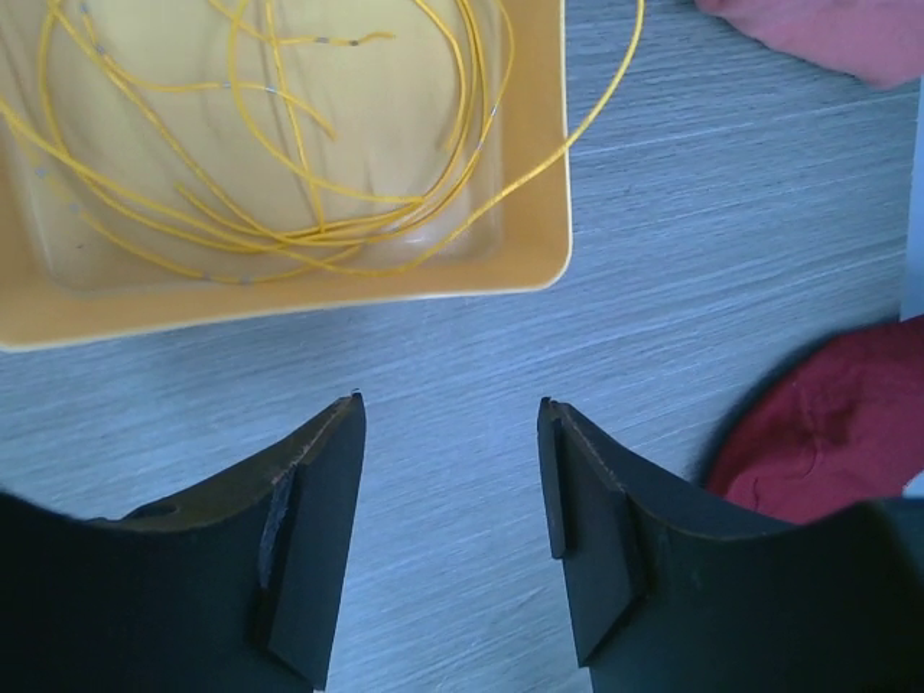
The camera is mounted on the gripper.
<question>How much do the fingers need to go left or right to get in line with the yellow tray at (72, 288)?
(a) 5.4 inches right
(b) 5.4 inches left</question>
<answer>b</answer>
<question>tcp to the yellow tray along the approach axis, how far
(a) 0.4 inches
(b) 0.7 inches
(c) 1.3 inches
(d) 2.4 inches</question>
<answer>d</answer>
